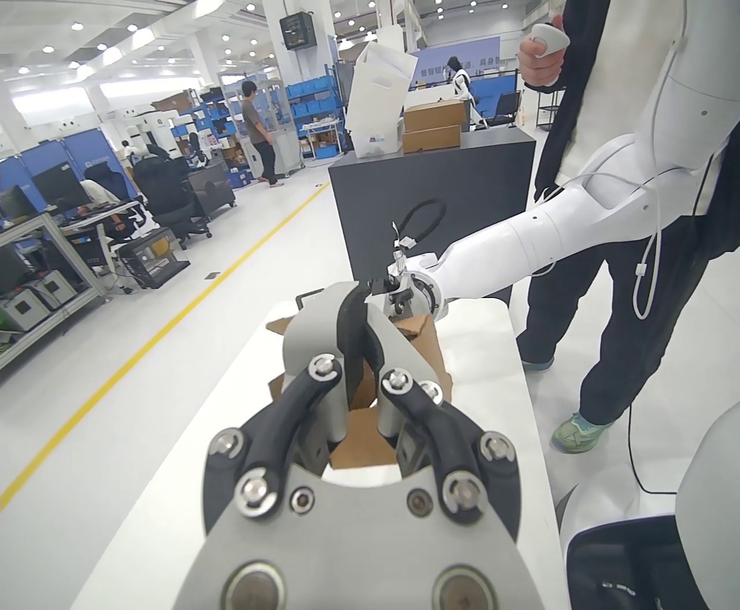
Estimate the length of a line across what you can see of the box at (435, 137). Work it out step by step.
Actual size: about 20.6 cm
Edges: (402, 142), (460, 135)
Size in the image = sqrt((460 - 402)^2 + (142 - 135)^2) = 58 px
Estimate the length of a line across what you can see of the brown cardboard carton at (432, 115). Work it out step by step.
Actual size: about 20.6 cm
Edges: (404, 119), (464, 111)
Size in the image = sqrt((464 - 404)^2 + (119 - 111)^2) = 61 px
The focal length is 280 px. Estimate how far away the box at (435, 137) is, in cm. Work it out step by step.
Depth = focal length * actual size / size in the image = 280 * 20.6 / 58 = 99.4 cm
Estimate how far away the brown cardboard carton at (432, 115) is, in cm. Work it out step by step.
Depth = focal length * actual size / size in the image = 280 * 20.6 / 61 = 94.6 cm
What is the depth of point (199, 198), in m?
3.745
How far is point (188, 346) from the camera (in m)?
1.771
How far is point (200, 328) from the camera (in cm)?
191.1
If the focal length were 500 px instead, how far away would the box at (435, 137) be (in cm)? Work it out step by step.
Depth = focal length * actual size / size in the image = 500 * 20.6 / 58 = 177.6 cm
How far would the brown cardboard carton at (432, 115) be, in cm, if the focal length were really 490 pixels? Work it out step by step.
Depth = focal length * actual size / size in the image = 490 * 20.6 / 61 = 165.5 cm
